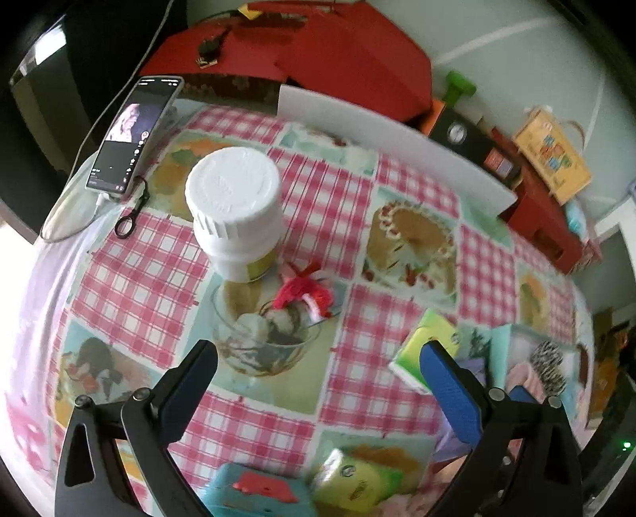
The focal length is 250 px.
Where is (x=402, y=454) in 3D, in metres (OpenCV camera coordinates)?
(0.077, 0.162, 0.165)

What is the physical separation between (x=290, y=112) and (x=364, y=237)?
22.2 cm

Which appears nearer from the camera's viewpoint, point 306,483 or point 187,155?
point 306,483

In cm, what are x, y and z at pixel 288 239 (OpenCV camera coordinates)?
(-2.6, -3.1, 21.7)

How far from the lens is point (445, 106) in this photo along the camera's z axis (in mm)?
229

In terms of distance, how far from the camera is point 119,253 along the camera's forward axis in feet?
0.57

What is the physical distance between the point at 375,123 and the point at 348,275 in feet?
0.72

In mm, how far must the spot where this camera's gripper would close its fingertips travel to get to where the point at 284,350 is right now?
65

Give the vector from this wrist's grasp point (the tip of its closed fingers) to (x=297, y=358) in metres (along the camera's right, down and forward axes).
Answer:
(-0.015, 0.032, 0.053)

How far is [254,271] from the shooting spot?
0.17 metres

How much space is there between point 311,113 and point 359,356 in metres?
0.31

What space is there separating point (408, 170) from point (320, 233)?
160 millimetres

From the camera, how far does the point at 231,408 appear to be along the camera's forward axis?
0.16 meters

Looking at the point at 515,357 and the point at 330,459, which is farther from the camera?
the point at 515,357

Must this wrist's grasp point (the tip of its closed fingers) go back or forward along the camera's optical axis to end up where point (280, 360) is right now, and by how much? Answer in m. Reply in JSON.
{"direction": "forward", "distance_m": 0.050}

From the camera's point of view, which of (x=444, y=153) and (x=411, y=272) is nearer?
(x=411, y=272)

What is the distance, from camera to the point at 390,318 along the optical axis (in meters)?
0.21

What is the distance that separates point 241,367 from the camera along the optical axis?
0.565ft

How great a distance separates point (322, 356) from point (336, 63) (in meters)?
0.33

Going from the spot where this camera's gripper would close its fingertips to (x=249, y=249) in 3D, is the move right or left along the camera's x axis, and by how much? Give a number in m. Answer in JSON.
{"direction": "left", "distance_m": 0.039}

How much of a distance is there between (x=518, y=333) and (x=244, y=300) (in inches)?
12.43

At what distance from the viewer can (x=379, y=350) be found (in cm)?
19.8

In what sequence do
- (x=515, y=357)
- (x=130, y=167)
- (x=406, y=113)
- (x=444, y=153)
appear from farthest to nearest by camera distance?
(x=444, y=153)
(x=406, y=113)
(x=515, y=357)
(x=130, y=167)

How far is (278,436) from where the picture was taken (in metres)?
0.16

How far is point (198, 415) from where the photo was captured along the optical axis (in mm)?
150

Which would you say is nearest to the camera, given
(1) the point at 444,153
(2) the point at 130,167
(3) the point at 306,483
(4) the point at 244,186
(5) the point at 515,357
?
(4) the point at 244,186

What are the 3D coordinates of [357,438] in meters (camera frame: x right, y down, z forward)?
(0.033, 0.135, 0.166)
